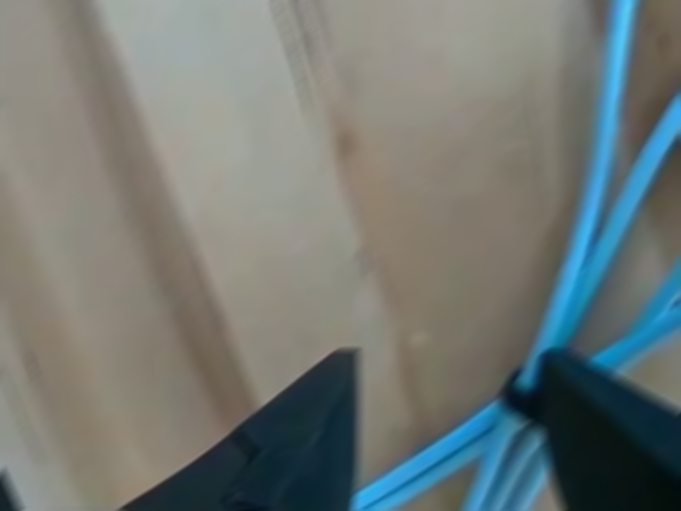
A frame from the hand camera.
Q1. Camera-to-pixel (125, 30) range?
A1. 0.139 meters

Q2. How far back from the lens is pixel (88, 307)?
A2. 0.168 meters

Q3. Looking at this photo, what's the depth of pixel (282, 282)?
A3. 0.140 meters

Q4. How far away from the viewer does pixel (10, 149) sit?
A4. 0.163 meters

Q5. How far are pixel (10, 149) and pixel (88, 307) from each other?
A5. 0.043 meters

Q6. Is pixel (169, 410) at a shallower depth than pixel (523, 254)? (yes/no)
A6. no

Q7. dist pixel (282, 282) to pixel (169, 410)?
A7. 0.052 meters

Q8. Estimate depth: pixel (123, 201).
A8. 0.153 meters

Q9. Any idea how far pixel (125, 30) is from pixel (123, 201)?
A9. 0.038 meters

